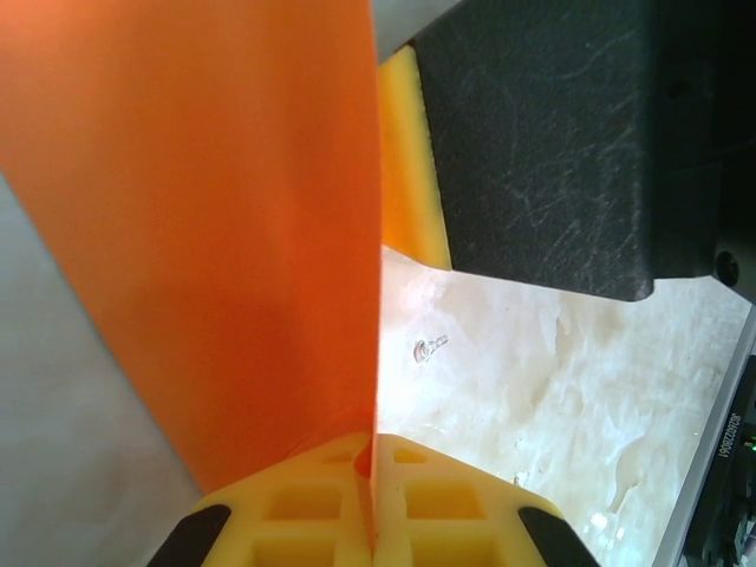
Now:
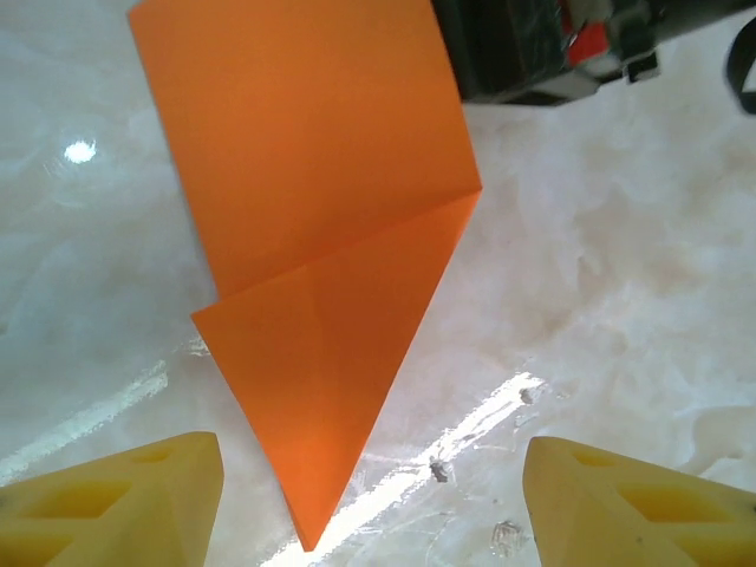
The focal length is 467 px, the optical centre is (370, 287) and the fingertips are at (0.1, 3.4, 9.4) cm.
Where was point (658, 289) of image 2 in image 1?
[603, 341]
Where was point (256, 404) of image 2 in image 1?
out of view
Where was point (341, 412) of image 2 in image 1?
out of view
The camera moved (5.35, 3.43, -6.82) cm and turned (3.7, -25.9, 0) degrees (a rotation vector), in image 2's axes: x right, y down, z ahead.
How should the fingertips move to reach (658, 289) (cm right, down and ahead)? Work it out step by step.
Match in image 1: (603, 341)
Lens distortion: small
Without the rotation = (603, 341) rotated by (-3.7, 25.9, 0) degrees = (984, 405)
Parallax in x = 984 - 658 = 326 px
Pixels from centre = 984 - 370 = 614 px
Depth = (focal length × move right - pixels from centre × move ahead) / parallax = (467 × 5.35 - 614 × (-6.82)) / 326 = (2498.45 - (-4187.48)) / 326 = 6685.93 / 326 = 20.5 cm
Right of the camera ≈ 12.8 cm
Down from the camera ≈ 0.1 cm
Offset = (right, down, depth) - fingertips = (12.8, 0.1, 20.5) - (0.1, 3.4, 9.4) = (12.7, -3.3, 11.1) cm
Between the fingers? no
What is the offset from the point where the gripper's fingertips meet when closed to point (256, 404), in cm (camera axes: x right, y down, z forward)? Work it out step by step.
Match in image 1: out of view, so can't triangulate
Depth ≈ 14.0 cm
Right of the camera = (x - centre x) × depth / focal length = (256 - 370) × 14.0 / 467 = -3.4 cm
Down from the camera = (y - centre y) × depth / focal length = (404 - 287) × 14.0 / 467 = 3.5 cm
Offset = (right, down, depth) - fingertips = (-3.4, 3.5, 14.0) - (0.1, 3.4, 9.4) = (-3.5, 0.1, 4.6) cm
Between the fingers? no
